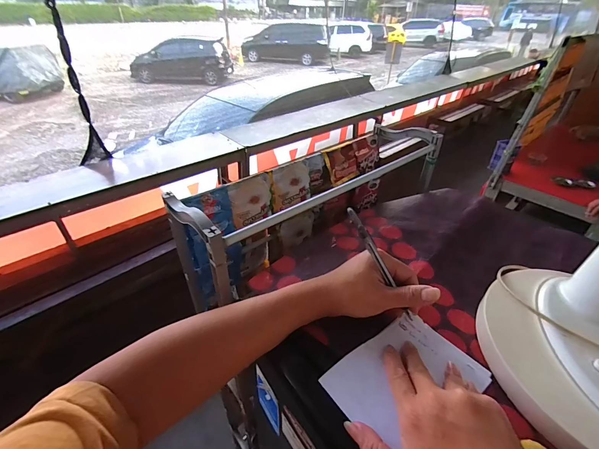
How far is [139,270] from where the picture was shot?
1735mm

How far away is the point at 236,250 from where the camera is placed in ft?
1.743

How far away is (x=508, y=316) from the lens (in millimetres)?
352

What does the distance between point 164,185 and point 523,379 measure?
2.208 m

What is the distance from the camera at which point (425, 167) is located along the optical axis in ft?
2.095

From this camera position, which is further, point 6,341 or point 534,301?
point 6,341

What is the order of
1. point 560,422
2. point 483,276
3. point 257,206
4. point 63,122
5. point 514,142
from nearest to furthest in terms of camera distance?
1. point 560,422
2. point 483,276
3. point 257,206
4. point 514,142
5. point 63,122

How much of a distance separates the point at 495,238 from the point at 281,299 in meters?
0.409

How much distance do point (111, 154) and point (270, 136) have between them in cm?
109.5

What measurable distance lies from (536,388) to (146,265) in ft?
6.074

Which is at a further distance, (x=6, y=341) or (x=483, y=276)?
(x=6, y=341)

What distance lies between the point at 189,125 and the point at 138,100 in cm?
36.3

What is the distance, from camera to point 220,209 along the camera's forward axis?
1.613 ft

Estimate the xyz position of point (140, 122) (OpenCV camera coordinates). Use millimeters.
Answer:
(-1074, -685, 2019)

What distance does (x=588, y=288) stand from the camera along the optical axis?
356 mm

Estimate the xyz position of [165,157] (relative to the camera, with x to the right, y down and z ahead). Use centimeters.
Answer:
(-99.5, -50.1, 222.8)

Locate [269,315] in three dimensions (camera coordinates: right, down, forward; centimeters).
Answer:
(-3.4, 10.2, 33.4)

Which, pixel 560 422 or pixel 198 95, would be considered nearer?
pixel 560 422

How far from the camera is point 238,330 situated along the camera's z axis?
323mm

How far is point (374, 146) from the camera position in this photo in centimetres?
68.4

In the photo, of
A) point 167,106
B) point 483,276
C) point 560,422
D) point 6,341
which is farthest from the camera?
point 167,106

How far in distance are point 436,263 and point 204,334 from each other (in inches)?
13.61

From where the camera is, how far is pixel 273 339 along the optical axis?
1.101ft
